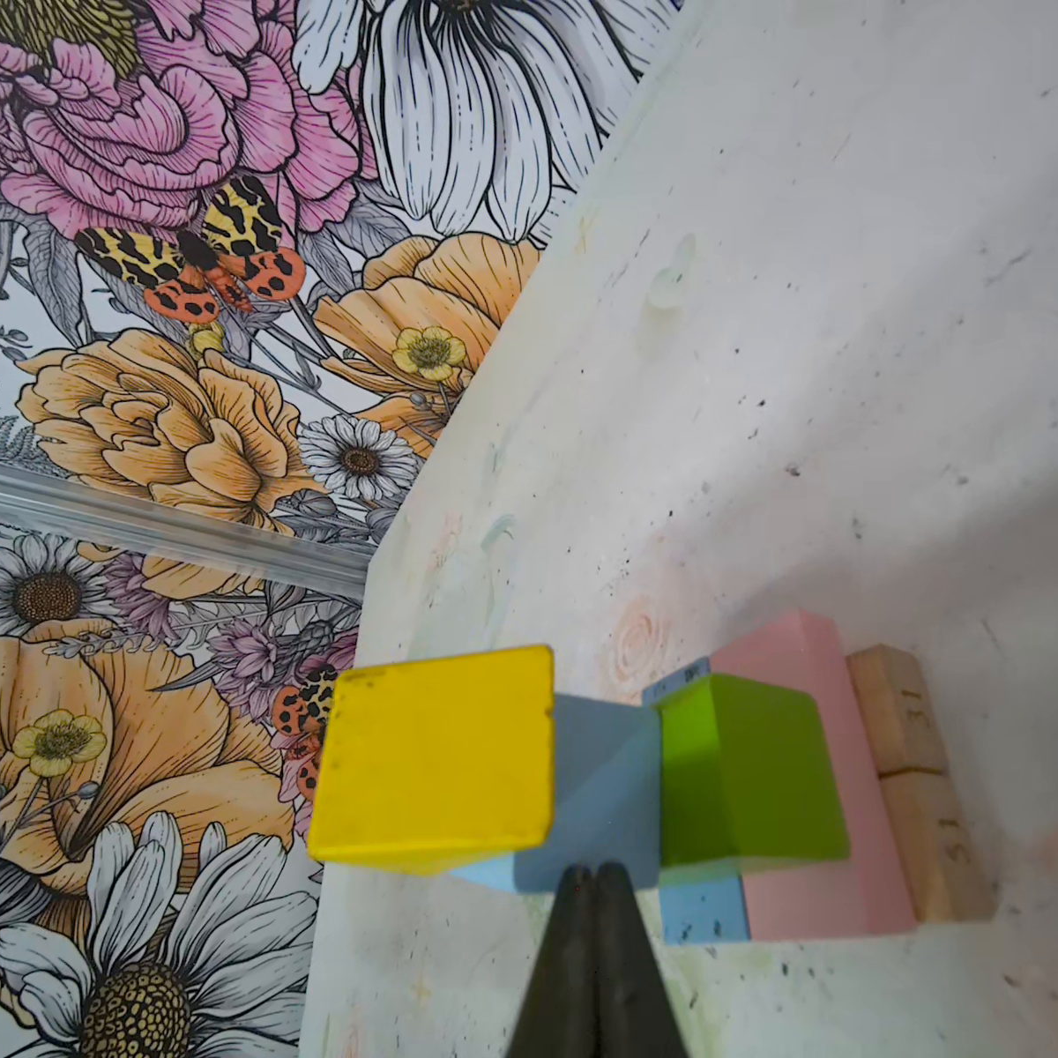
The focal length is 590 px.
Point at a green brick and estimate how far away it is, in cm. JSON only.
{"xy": [753, 813], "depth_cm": 9.9}
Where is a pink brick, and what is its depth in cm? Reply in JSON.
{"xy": [847, 897], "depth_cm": 10.7}
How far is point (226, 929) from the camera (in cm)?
56.9
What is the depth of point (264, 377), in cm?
54.1
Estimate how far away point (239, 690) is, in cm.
66.7
